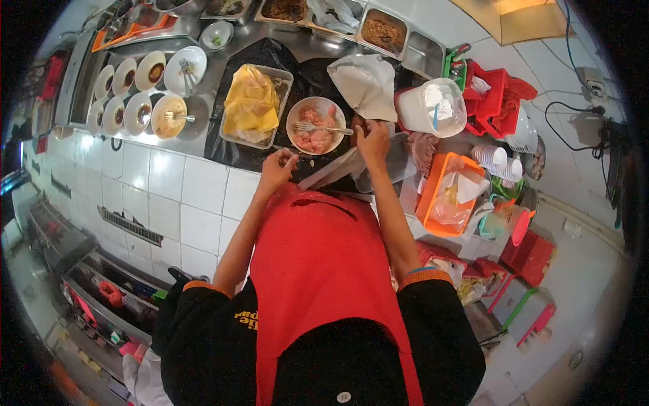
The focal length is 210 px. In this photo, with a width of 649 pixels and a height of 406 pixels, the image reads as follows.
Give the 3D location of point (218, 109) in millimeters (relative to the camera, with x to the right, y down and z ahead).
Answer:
(-324, -304, 561)

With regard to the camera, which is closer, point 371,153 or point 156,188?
point 371,153

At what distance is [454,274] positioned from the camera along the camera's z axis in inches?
64.49

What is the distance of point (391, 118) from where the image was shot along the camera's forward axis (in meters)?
0.556

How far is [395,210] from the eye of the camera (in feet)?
1.563

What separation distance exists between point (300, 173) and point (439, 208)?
53.2cm

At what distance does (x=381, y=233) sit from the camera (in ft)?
1.595

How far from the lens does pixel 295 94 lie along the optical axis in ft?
1.867

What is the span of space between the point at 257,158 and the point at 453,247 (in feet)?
7.560

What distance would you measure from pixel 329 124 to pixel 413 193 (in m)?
0.407

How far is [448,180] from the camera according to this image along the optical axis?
0.617 metres

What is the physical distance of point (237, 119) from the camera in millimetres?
539

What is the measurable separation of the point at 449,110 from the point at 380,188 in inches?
14.07

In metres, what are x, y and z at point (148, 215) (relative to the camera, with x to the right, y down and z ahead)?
(-1.585, 0.108, 1.436)

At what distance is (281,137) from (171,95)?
0.455 meters

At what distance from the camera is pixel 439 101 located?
52.5 cm

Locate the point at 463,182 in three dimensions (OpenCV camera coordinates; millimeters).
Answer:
(472, -70, 569)

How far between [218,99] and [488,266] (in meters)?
3.182

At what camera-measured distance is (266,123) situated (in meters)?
0.540

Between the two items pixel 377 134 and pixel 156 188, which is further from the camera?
pixel 156 188
